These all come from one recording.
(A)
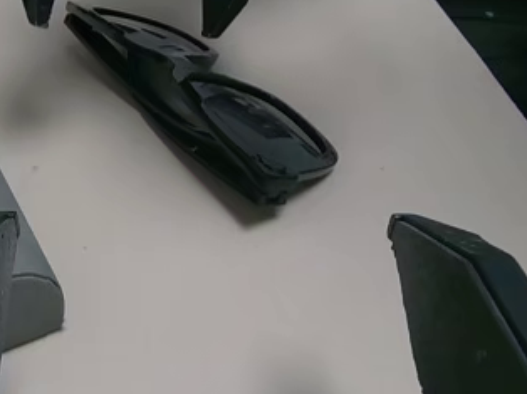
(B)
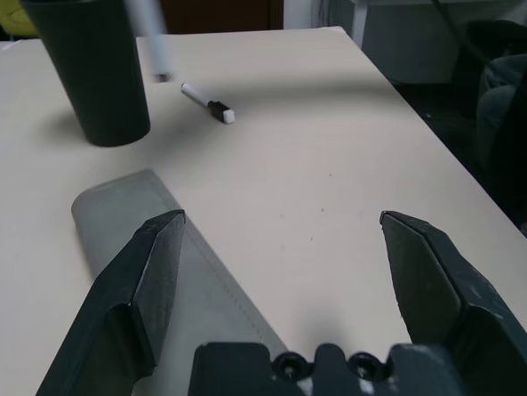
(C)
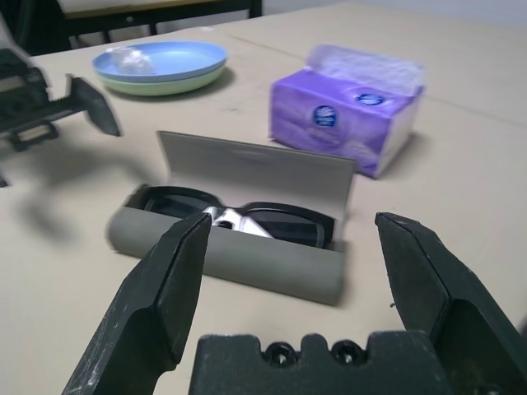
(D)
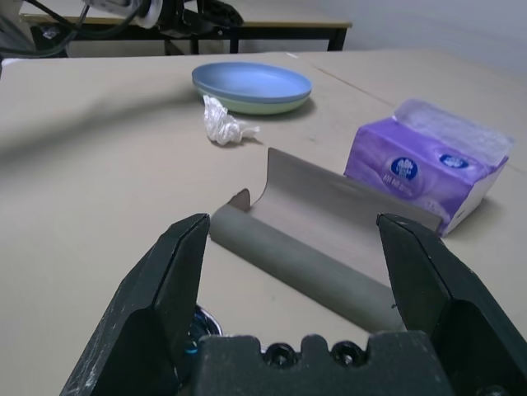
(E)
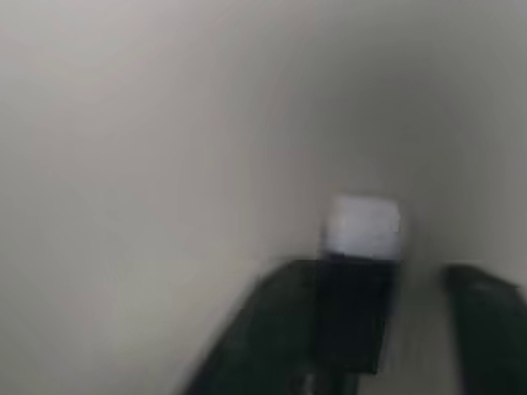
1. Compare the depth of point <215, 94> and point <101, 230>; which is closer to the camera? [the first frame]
point <101, 230>
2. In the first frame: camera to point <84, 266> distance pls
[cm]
18.8
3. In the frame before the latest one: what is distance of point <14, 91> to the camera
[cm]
45.0
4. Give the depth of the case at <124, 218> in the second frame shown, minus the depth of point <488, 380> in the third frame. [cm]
12.8
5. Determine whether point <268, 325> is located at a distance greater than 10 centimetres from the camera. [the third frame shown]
yes
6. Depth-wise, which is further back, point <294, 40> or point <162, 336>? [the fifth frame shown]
point <162, 336>
